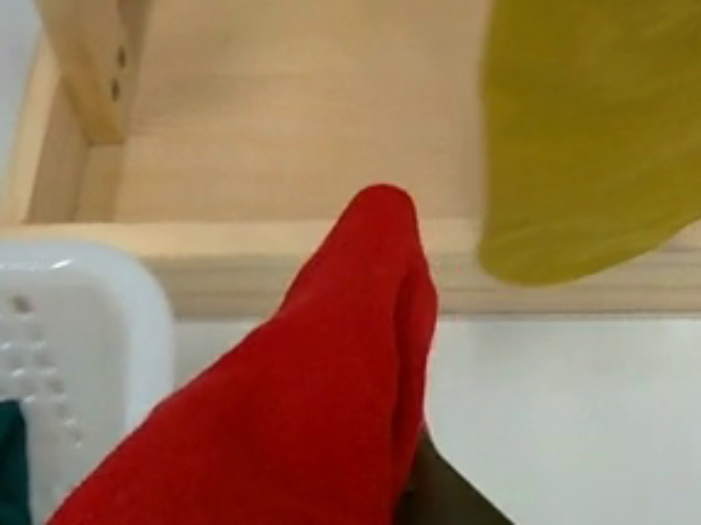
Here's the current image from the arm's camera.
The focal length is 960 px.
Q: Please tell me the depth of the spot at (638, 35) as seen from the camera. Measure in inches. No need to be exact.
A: Estimated at 8 in.
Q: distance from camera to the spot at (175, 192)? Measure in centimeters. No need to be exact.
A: 44 cm.
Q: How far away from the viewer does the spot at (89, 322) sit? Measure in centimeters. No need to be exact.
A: About 31 cm from the camera.
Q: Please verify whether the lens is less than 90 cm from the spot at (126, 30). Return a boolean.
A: true
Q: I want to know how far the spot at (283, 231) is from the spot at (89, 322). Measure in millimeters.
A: Roughly 89 mm in a straight line.
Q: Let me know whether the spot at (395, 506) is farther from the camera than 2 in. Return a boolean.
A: true
